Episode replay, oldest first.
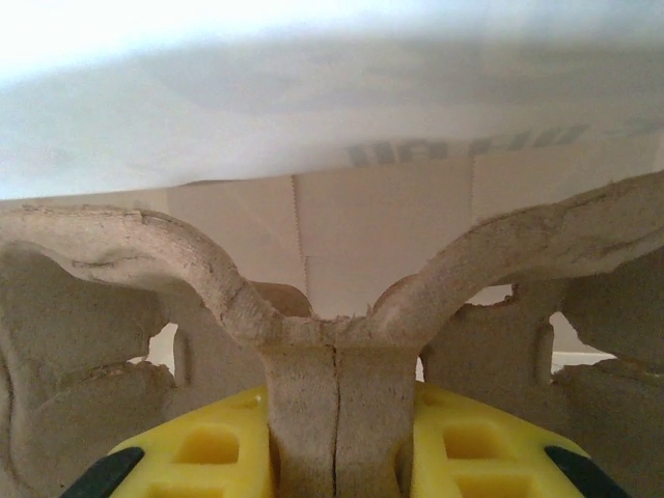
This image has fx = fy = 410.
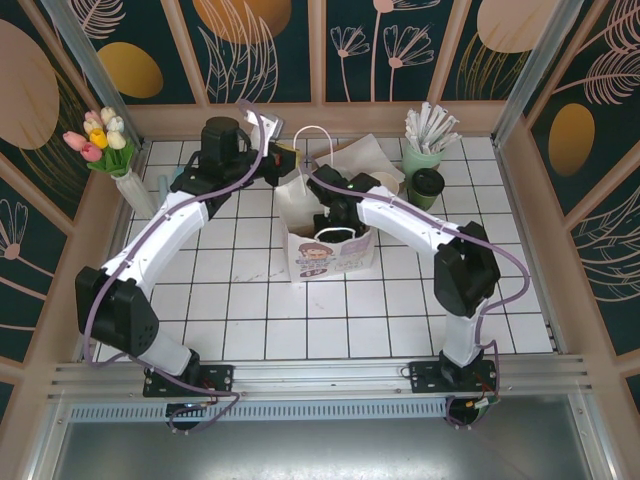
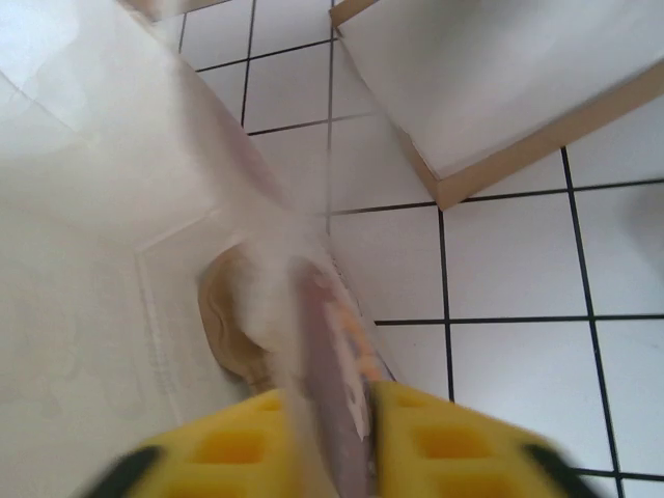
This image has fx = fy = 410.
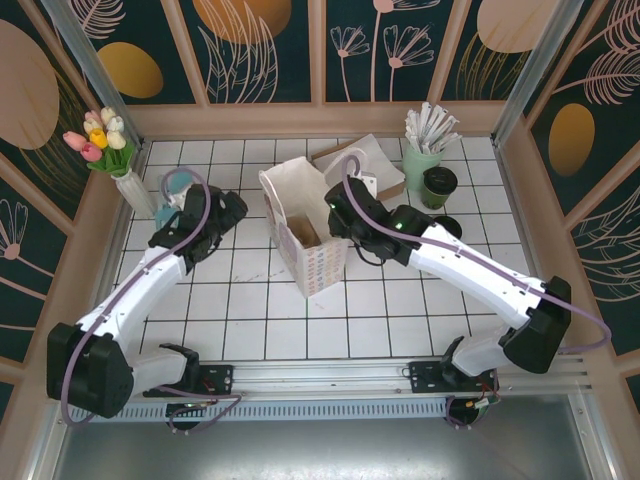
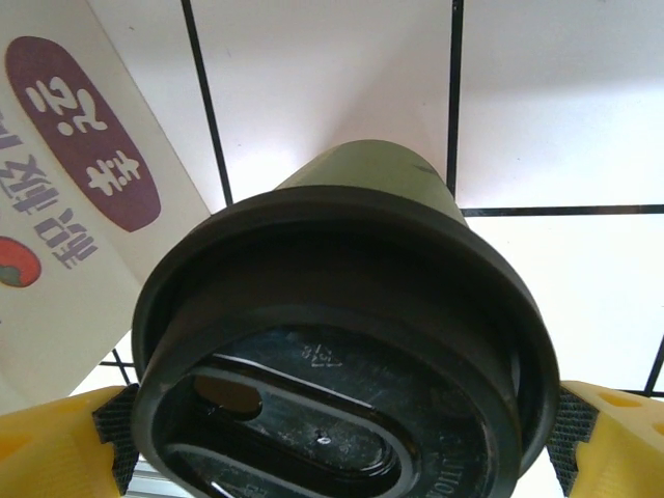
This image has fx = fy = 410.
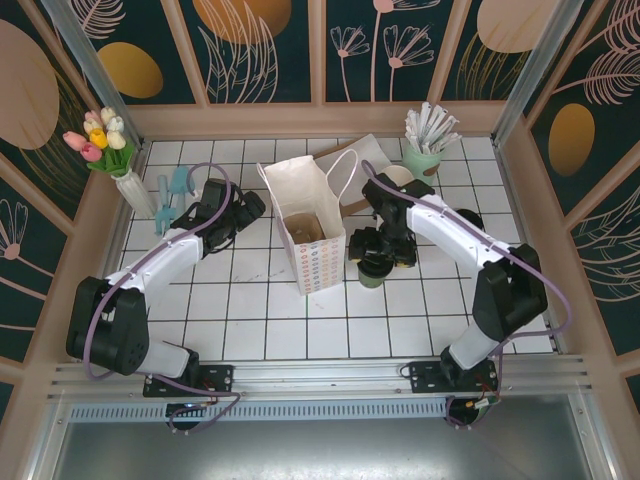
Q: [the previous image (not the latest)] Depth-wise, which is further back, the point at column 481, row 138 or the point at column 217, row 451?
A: the point at column 481, row 138
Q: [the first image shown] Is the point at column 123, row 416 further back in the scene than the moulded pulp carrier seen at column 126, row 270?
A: yes
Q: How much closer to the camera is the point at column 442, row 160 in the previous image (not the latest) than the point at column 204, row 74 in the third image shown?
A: 31.2 centimetres
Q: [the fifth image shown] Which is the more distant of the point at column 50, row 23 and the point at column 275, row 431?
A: the point at column 50, row 23
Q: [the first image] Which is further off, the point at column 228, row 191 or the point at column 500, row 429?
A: the point at column 228, row 191
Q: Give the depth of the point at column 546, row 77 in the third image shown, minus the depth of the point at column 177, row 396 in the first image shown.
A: 18.8 centimetres
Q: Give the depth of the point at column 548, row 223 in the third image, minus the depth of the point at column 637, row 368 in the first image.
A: 21.4 centimetres
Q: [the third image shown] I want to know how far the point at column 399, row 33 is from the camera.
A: 35.5 centimetres
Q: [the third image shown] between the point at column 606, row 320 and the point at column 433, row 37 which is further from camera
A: the point at column 433, row 37
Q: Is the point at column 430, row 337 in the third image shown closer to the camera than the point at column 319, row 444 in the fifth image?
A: no
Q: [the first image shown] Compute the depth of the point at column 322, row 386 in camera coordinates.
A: 7.3 centimetres
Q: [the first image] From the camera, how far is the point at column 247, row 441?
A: 6.6 centimetres
